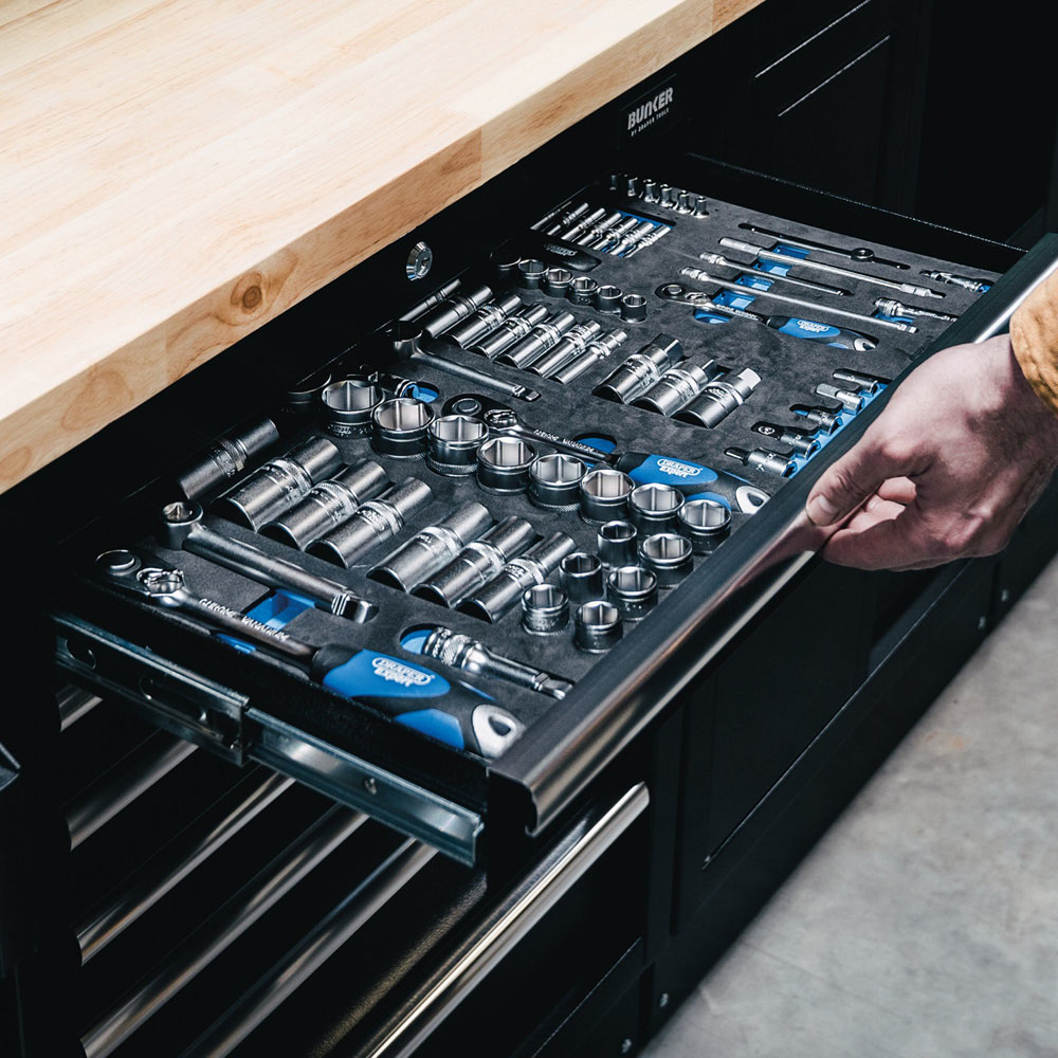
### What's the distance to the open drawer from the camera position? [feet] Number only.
4.4

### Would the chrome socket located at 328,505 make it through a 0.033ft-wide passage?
no

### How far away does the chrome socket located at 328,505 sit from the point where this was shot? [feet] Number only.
4.5

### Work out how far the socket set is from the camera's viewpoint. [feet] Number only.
4.7

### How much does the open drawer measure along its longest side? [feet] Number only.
1.7

